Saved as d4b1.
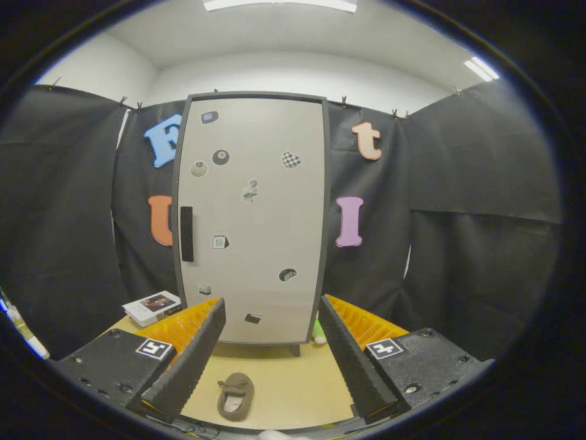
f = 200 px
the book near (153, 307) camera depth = 58 centimetres
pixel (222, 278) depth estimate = 47 centimetres
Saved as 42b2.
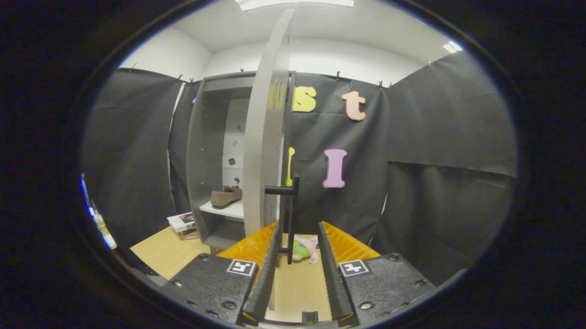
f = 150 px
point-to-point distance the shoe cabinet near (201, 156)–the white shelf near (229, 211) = 31 centimetres
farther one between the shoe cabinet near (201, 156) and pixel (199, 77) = pixel (199, 77)
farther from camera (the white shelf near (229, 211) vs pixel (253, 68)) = pixel (253, 68)
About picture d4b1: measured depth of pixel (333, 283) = 108 centimetres
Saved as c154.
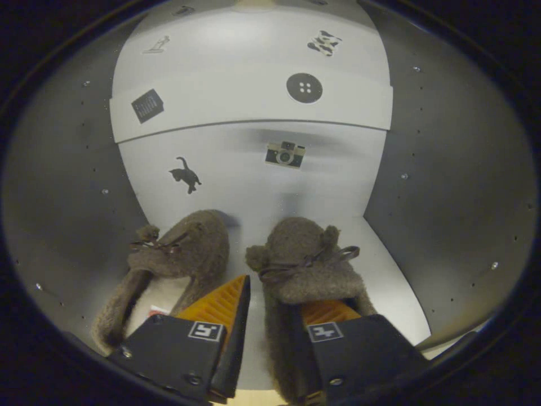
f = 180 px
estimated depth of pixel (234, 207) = 25 centimetres
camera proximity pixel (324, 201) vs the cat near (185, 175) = the cat near (185, 175)
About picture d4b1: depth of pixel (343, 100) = 105 centimetres
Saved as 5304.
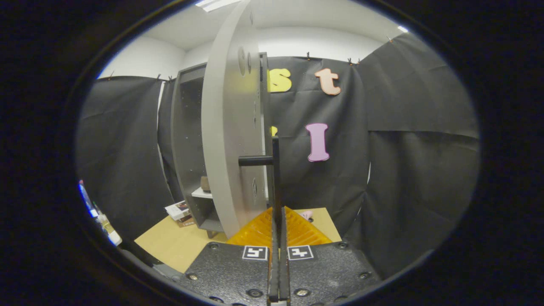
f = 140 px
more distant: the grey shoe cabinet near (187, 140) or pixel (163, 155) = pixel (163, 155)
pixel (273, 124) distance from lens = 96 centimetres
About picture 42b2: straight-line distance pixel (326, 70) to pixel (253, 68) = 67 centimetres
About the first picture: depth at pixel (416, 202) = 104 centimetres
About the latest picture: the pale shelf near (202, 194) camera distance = 52 centimetres
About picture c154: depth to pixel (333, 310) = 8 centimetres
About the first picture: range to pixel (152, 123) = 87 centimetres
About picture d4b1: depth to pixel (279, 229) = 48 centimetres
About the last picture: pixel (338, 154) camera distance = 96 centimetres
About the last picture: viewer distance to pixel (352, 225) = 101 centimetres
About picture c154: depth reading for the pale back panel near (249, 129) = 19 centimetres
